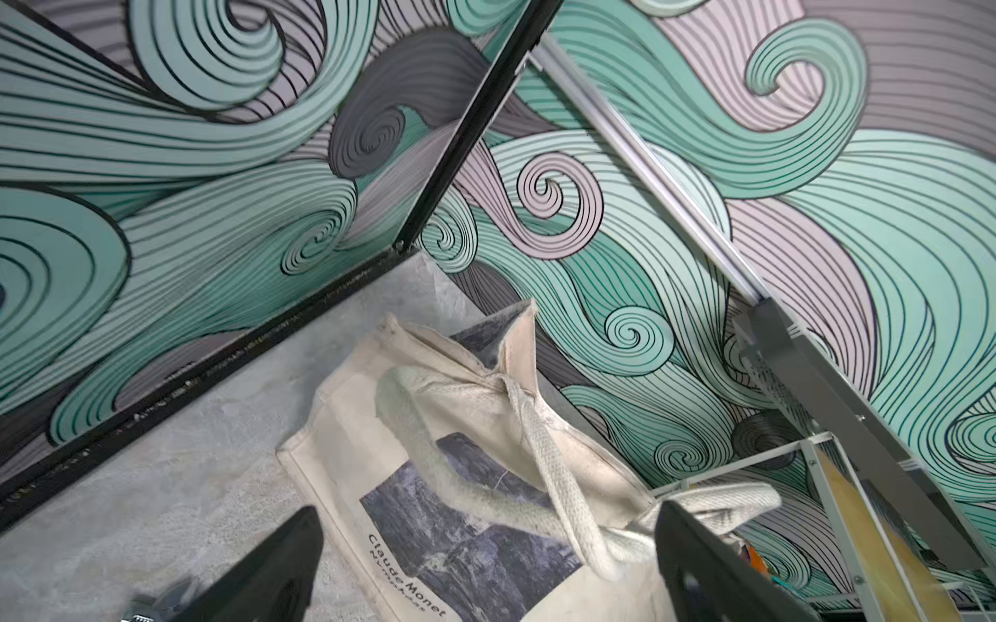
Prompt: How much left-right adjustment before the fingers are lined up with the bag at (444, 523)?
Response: left by 3.8 cm

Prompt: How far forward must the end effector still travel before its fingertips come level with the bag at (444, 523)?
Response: 14.0 cm

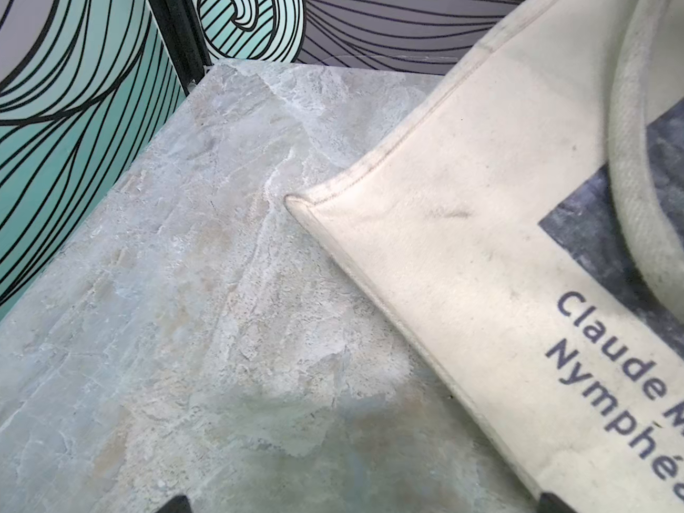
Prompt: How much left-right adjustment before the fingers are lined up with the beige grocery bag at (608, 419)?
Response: right by 9.0 cm

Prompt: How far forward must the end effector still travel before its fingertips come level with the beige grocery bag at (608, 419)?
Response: 3.5 cm

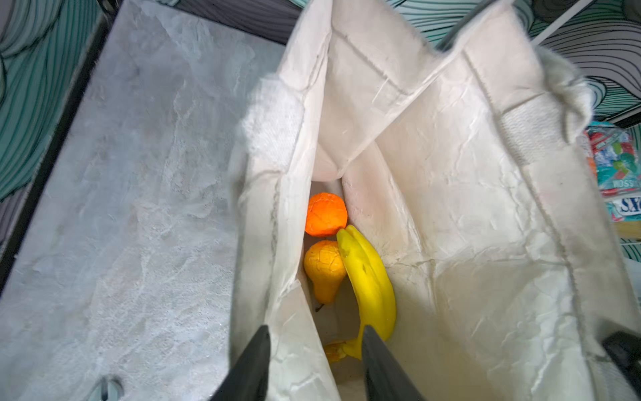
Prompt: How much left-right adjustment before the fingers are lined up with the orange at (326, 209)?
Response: right by 1.8 cm

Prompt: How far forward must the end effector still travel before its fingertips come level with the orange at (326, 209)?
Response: 22.8 cm

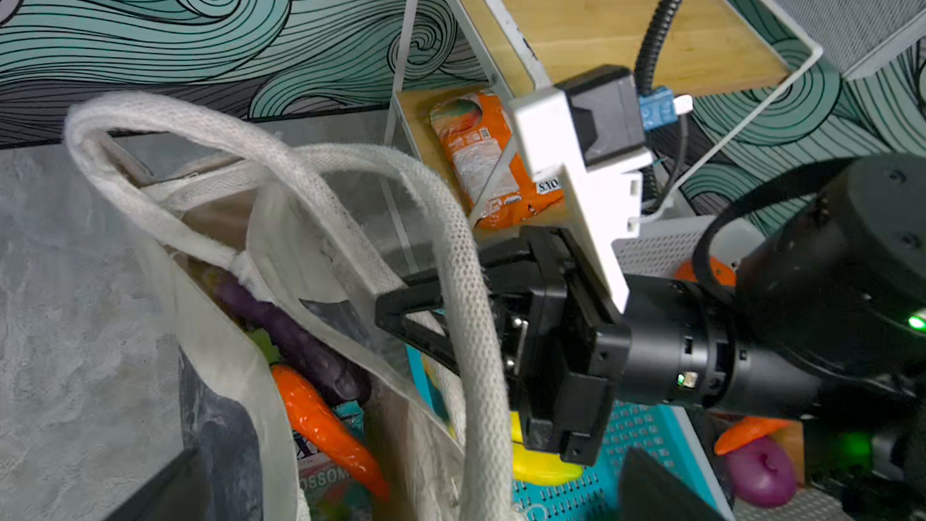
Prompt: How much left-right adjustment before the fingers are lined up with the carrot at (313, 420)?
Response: left by 8.5 cm

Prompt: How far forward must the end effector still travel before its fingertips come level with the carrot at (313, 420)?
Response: 20.9 cm

